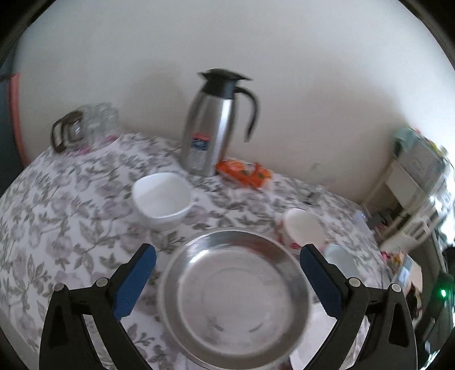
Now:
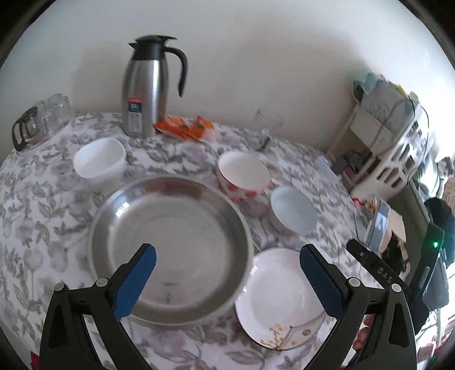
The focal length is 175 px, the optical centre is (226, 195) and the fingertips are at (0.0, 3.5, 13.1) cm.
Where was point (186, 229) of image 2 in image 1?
[254, 284]
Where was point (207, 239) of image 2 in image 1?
[270, 295]
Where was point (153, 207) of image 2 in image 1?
[224, 259]
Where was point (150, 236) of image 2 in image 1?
[217, 286]
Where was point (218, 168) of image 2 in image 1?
[282, 224]
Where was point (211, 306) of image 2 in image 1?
[267, 358]
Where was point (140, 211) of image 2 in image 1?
[211, 261]
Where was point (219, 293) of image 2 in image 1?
[277, 345]
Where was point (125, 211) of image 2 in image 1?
[196, 260]
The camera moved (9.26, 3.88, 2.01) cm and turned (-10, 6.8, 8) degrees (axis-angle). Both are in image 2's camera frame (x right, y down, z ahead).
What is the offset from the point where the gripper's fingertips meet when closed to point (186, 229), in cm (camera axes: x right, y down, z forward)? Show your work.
In image 1: (254, 284)
Lens distortion: too large to triangulate
Estimated depth ~ 26.7 cm
Right of the camera ~ -6.3 cm
Down from the camera ~ 5.2 cm
Offset = (right, down, depth) - fingertips = (-6.3, 5.2, 26.7) - (0.0, 3.5, 13.1) = (-6.3, 1.7, 13.6) cm
Is that point where the fingertips would close? no
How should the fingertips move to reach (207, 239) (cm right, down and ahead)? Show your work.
In image 1: (270, 295)
Lens distortion: too large to triangulate
Estimated depth ~ 26.6 cm
Right of the camera ~ -3.0 cm
Down from the camera ~ 6.8 cm
Offset = (right, down, depth) - fingertips = (-3.0, 6.8, 26.6) - (0.0, 3.5, 13.1) = (-3.0, 3.3, 13.5) cm
Is that point where the fingertips would close? no
